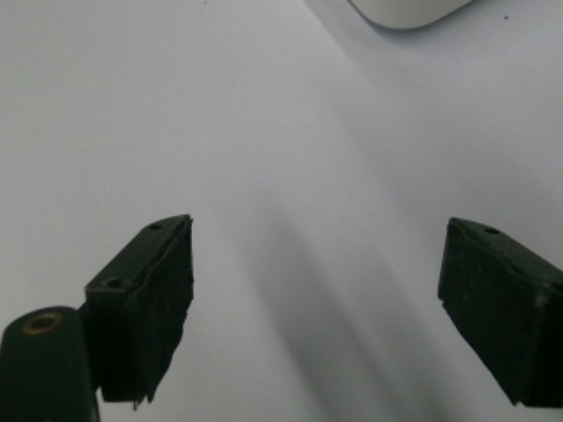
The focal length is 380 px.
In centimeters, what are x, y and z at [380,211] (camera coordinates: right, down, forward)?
(3.6, 0.0, 13.8)

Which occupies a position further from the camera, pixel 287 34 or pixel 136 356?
pixel 287 34

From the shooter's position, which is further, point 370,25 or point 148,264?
point 370,25

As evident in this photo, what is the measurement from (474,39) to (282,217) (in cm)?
10.4

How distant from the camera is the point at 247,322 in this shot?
137 mm

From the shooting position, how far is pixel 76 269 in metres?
0.155

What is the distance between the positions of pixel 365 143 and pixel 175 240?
0.294 feet

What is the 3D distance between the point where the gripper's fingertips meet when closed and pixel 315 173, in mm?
41

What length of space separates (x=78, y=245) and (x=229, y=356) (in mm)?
80

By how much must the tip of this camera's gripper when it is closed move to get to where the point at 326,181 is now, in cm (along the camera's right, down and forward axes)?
(0.9, -1.7, 3.3)

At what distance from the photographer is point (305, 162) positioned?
0.490ft

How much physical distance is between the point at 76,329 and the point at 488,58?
16.3cm

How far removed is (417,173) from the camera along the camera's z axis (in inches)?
5.48

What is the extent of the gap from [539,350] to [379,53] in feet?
0.422

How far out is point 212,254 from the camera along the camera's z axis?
14.7 cm

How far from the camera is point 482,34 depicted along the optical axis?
151 millimetres

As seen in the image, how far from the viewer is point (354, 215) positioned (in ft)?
0.459

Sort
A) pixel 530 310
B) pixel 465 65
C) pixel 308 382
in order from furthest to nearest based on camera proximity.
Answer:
pixel 465 65 → pixel 308 382 → pixel 530 310

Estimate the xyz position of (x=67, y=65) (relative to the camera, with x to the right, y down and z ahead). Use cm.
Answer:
(-10.8, -7.3, 19.1)

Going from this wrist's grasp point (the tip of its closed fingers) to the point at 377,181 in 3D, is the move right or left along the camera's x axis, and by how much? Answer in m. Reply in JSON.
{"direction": "right", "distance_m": 0.027}

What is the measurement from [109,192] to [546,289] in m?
0.156

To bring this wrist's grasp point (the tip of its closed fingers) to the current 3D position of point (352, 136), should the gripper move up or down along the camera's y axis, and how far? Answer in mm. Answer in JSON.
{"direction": "up", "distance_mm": 35}

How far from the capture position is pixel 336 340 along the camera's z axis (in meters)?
0.129

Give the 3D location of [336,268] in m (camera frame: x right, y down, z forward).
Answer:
(0.020, 0.020, 0.136)

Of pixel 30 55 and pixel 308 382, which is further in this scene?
pixel 30 55

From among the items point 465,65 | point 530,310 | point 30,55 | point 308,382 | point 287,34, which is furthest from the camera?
point 30,55

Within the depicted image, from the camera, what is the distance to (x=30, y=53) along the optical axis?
0.199 meters
